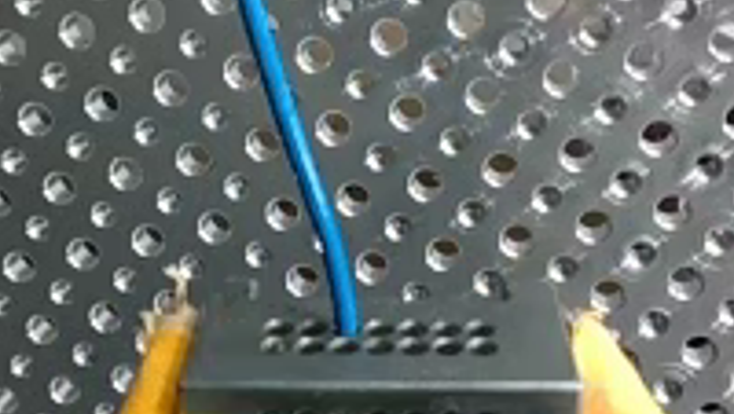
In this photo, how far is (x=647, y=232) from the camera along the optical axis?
0.286m

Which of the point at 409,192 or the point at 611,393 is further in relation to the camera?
the point at 409,192

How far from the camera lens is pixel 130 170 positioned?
0.304 m

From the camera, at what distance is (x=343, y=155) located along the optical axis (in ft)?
0.954

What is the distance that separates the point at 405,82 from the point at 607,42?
5.1 centimetres

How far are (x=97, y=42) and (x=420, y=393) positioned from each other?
0.204 metres

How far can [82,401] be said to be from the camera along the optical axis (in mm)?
327

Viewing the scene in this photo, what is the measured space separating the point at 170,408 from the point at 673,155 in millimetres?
191

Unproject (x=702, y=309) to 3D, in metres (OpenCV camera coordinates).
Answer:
(0.088, 0.027, 0.291)

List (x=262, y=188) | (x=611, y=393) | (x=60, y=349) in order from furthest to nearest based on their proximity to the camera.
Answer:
(x=60, y=349), (x=262, y=188), (x=611, y=393)

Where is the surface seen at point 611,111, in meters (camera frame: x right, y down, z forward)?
(0.062, -0.024, 0.280)

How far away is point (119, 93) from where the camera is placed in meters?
0.294

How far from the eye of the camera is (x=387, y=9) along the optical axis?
277 mm

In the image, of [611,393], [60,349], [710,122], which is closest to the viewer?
[611,393]

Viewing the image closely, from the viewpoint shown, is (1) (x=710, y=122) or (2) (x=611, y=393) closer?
(2) (x=611, y=393)

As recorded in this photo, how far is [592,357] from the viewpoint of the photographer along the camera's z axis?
12.3cm

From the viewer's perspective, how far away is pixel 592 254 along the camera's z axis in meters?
0.290

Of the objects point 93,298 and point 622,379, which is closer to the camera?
point 622,379

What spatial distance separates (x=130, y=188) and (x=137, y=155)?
1.0 cm

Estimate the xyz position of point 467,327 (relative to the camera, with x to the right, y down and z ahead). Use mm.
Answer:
(11, 13, 121)

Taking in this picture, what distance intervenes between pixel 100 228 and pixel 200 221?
0.029 meters

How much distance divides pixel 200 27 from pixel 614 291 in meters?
0.130

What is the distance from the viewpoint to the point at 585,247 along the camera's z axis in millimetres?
290
